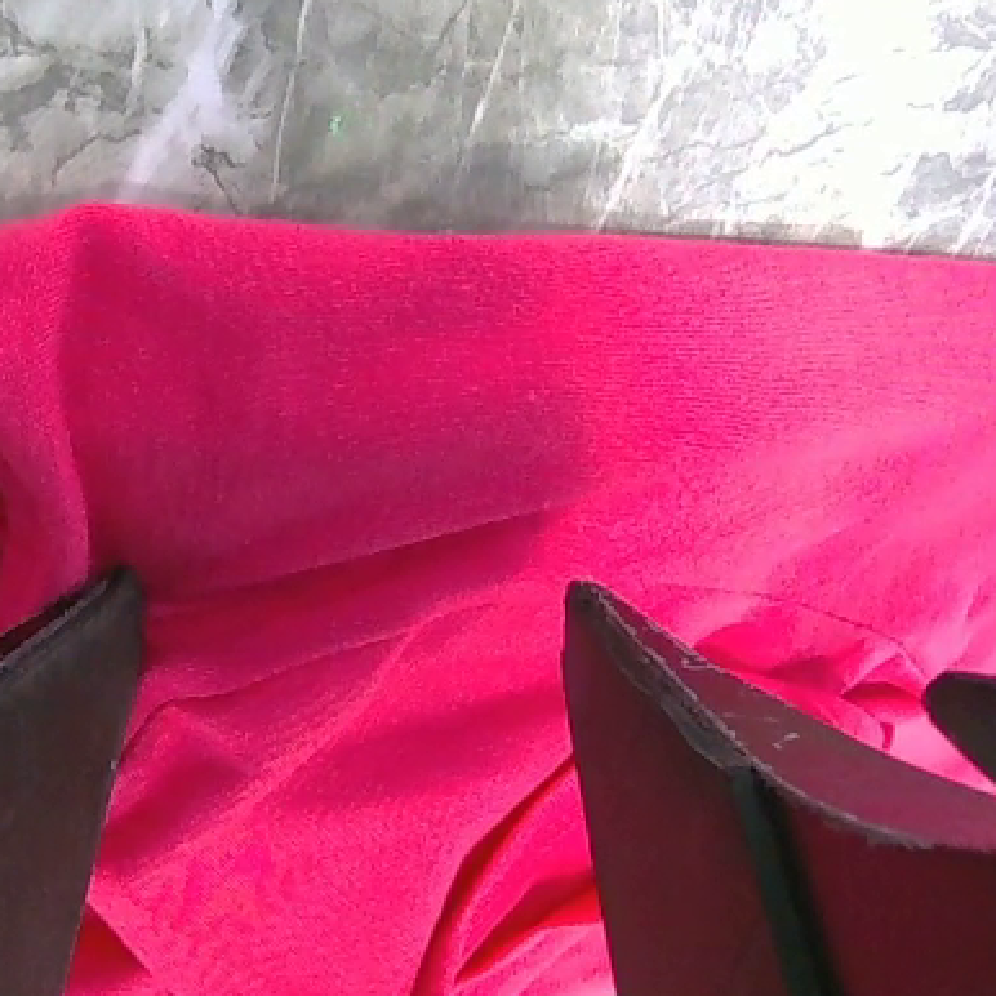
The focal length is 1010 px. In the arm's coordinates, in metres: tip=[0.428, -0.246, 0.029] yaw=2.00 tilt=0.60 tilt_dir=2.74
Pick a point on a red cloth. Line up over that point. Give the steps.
Red cloth: pixel (873, 473)
Spot straight below the gripper: (337, 588)
Gap right in the picture ≈ 0.115 m
Gap up in the picture ≈ -0.006 m (as if seen from straight overhead; perspective puts the point's pixel above the landing spot)
Picture right, in the arm's axes = (cos(yaw), sin(yaw)) = (cos(2.00), sin(2.00)) = (-0.416, 0.909)
Picture up, in the arm's axes = (-sin(yaw), cos(yaw)) = (-0.909, -0.416)
Move = gap right × picture right + gap up × picture up = 0.115 × (-0.416, 0.909) + (-0.006) × (-0.909, -0.416) = (-0.042, 0.107) m
Target = tip + move = (0.428, -0.246) + (-0.042, 0.107) = (0.386, -0.139) m
Distance to move = √((-0.042)² + 0.107²) = 0.115 m
Lined up to begin with (within 0.02 m)? 0.115 ≥ 0.02, so no
